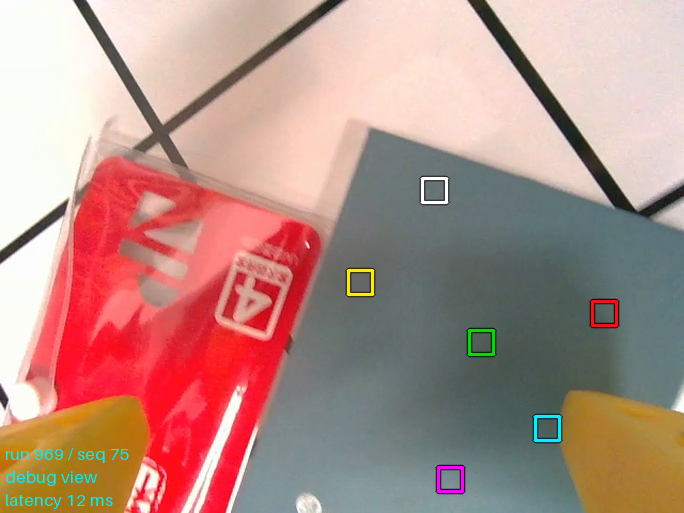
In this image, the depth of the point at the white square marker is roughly 12cm.
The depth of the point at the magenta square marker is 12cm.
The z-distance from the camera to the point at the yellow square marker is 12cm.
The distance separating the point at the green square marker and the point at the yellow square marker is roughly 4cm.
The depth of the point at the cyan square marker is 12cm.
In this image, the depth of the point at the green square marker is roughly 12cm.
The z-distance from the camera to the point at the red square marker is 11cm.
